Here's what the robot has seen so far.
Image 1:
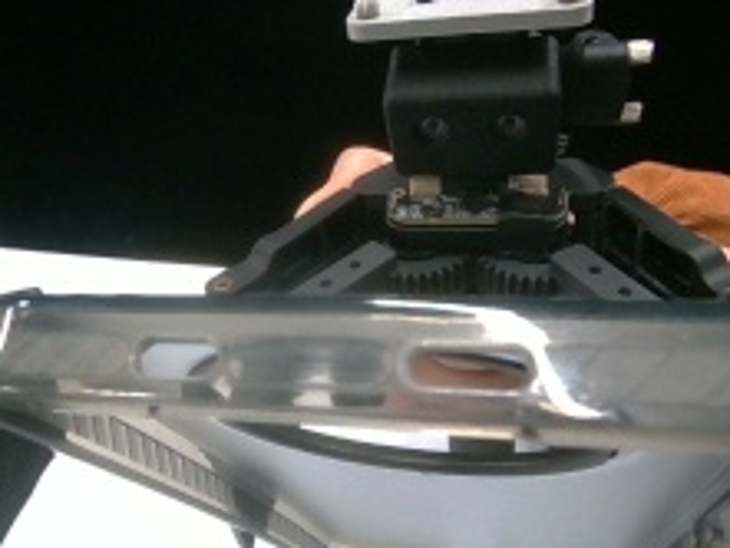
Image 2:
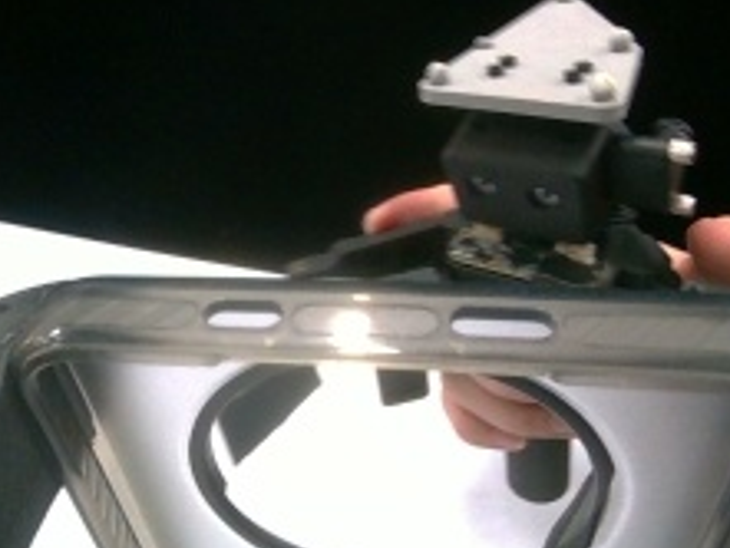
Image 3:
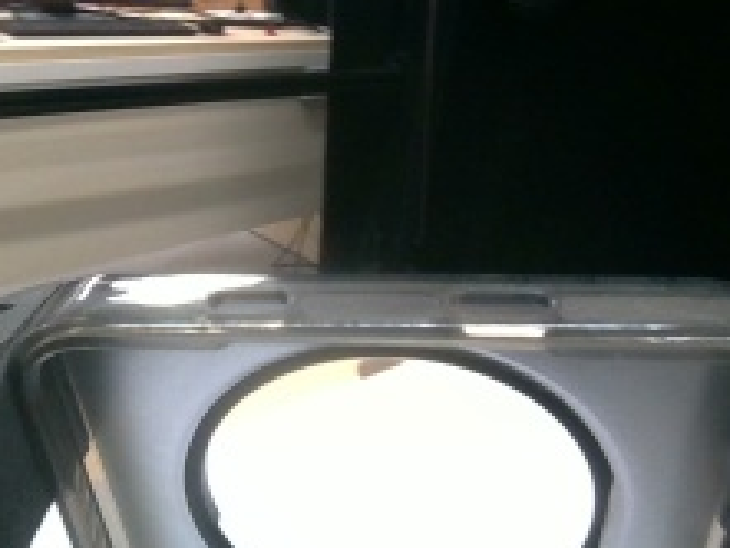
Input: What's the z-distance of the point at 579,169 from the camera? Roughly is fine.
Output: 59 inches
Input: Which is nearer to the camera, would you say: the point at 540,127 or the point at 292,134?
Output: The point at 540,127
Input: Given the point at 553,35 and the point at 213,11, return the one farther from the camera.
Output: The point at 213,11
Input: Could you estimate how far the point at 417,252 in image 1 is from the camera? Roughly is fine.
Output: 8 inches
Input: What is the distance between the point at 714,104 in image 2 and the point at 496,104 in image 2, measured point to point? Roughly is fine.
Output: 40 inches
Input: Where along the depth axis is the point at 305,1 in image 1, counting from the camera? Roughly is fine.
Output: 43 inches
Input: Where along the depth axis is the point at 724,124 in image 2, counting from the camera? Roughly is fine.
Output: 43 inches
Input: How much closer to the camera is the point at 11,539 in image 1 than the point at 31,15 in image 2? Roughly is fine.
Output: 37 inches
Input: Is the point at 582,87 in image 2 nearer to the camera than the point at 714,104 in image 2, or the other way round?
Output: The point at 582,87 in image 2
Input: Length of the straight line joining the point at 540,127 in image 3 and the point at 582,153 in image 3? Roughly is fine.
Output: 5 inches
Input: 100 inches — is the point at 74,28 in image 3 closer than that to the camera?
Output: Yes
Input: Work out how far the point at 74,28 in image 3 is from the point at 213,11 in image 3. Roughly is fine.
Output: 23 inches
